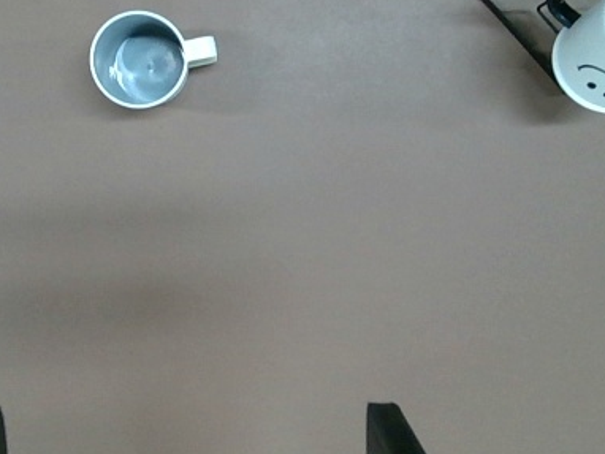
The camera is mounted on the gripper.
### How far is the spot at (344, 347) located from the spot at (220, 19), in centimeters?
36.4 centimeters.

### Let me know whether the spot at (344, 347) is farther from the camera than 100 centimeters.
No.

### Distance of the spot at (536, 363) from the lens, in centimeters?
69.6 centimeters.

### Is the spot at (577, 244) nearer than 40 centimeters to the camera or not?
No.

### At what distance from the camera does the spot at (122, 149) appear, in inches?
23.8 inches.

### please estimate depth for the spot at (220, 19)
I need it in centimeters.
59.1 centimeters.

